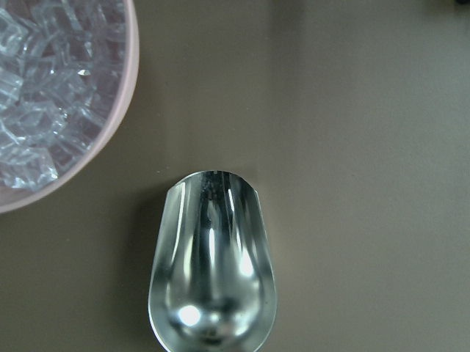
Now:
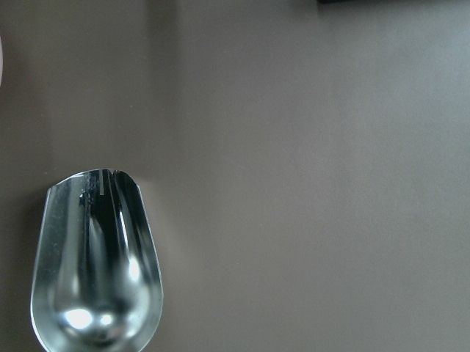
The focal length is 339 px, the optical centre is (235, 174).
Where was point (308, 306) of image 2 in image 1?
[409, 318]
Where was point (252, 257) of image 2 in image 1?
[357, 265]
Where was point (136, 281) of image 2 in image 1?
[247, 283]
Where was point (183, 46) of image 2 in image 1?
[305, 46]
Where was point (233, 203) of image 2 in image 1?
[343, 210]
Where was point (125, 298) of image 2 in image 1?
[235, 297]
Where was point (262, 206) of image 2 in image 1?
[372, 215]
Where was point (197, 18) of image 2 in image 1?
[322, 17]
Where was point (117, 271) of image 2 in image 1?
[228, 271]
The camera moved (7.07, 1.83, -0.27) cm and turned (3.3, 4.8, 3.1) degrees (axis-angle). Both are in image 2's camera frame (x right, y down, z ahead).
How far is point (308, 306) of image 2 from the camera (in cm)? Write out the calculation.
In image 1: (409, 318)
Lens distortion: small
With the camera's turn undone = (409, 318) rotated by (-3.3, -4.8, -3.1) degrees = (386, 327)
Shift in x = 386 − 308 = 78 px
Pixels from centre = 386 − 235 = 151 px
Depth = (focal length × move right − pixels from centre × move ahead) ÷ shift = (339 × 7.07 − 151 × (-0.27)) ÷ 78 = (2396.73 − (-40.77)) ÷ 78 = 2437.5 ÷ 78 = 31.2 cm
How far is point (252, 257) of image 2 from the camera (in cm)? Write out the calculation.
In image 1: (357, 265)
Lens distortion: small
With the camera's turn undone = (357, 265) rotated by (-3.3, -4.8, -3.1) degrees = (333, 278)
Shift in x = 333 − 252 = 81 px
Pixels from centre = 333 − 235 = 98 px
Depth = (focal length × move right − pixels from centre × move ahead) ÷ shift = (339 × 7.07 − 98 × (-0.27)) ÷ 81 = (2396.73 − (-26.46)) ÷ 81 = 2423.19 ÷ 81 = 29.9 cm
